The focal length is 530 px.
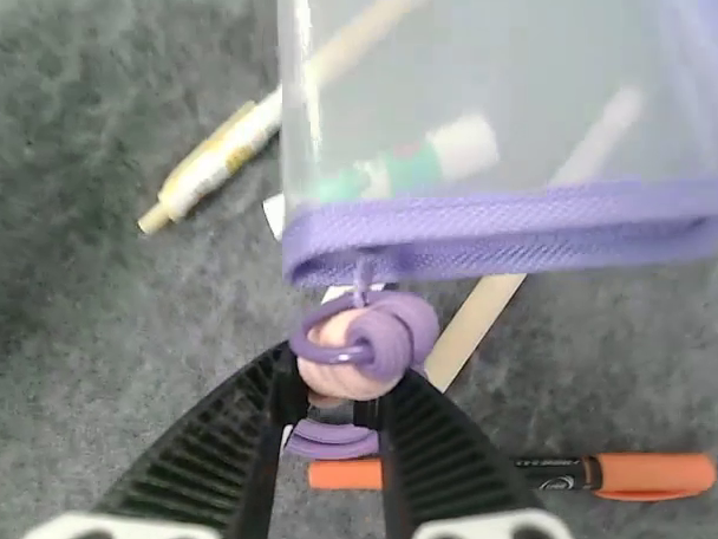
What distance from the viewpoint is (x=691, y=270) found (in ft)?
0.644

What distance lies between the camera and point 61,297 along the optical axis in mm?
192

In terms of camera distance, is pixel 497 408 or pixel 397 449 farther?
pixel 497 408

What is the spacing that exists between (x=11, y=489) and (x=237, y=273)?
0.107m

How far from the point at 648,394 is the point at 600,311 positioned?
0.034m

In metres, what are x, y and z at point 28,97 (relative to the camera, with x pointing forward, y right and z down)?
(0.198, -0.121, -0.063)

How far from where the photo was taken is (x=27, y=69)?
199 millimetres

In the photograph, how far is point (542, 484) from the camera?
0.185m

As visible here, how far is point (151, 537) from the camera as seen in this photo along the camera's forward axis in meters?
0.074

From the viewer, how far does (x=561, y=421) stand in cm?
19.0

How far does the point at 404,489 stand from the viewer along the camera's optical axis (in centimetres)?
8.7

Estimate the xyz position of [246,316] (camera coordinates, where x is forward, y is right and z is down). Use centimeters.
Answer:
(19.2, -4.1, 1.7)

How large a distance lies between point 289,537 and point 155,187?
13.3cm

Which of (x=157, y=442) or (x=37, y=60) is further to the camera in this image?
(x=37, y=60)

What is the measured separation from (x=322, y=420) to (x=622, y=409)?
0.355 ft

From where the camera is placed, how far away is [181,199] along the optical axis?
0.621ft

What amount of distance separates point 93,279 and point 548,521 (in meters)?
0.171

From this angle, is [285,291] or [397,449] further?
[285,291]

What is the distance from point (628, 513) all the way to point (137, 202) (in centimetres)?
20.8

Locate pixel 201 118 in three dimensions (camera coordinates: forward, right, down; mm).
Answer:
(198, -58, -55)

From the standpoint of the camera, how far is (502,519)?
0.257 ft
